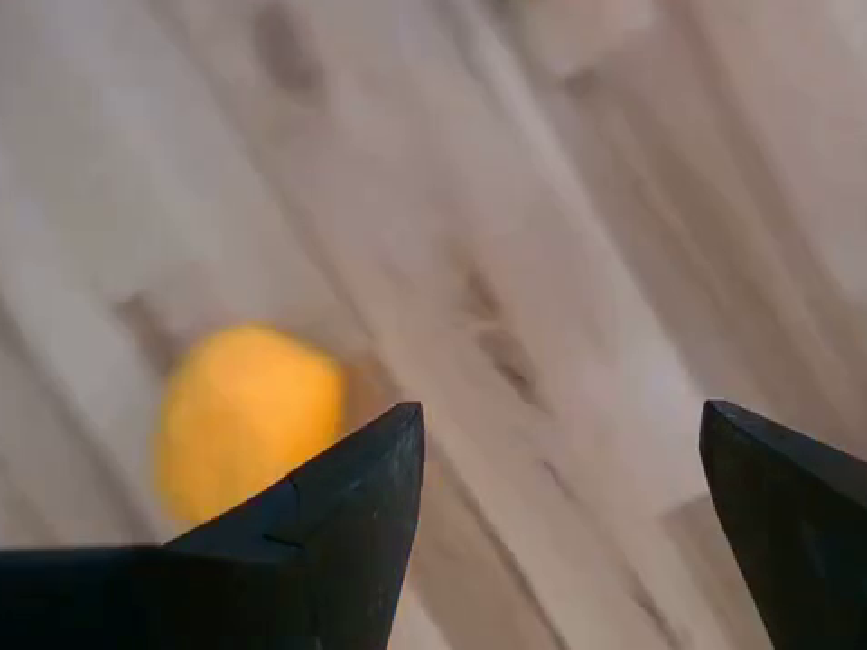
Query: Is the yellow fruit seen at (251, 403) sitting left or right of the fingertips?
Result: Should be left.
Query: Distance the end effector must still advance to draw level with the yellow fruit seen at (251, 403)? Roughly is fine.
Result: The yellow fruit seen at (251, 403): 6 cm.
